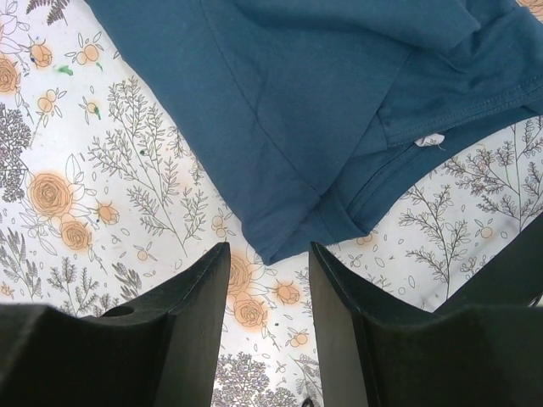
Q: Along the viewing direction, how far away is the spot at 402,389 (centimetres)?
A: 5.2 centimetres
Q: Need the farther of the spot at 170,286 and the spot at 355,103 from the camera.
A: the spot at 355,103
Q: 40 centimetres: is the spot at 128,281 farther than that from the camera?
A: no
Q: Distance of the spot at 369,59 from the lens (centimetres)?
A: 23.6 centimetres
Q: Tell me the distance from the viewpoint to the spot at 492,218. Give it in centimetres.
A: 26.1 centimetres
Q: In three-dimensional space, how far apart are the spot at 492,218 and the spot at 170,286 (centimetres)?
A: 26.3 centimetres
